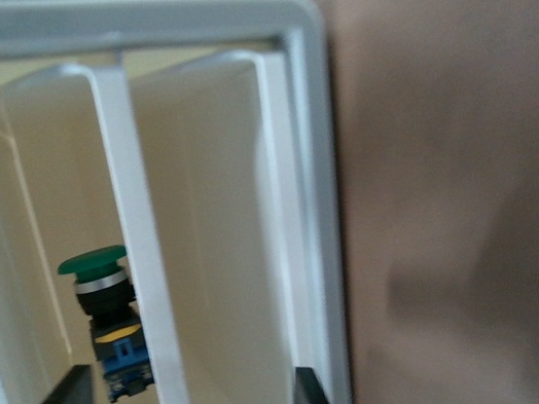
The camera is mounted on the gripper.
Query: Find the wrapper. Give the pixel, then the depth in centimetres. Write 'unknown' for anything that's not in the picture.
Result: unknown
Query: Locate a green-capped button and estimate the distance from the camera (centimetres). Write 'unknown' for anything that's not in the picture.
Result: (105, 320), 21 centimeters
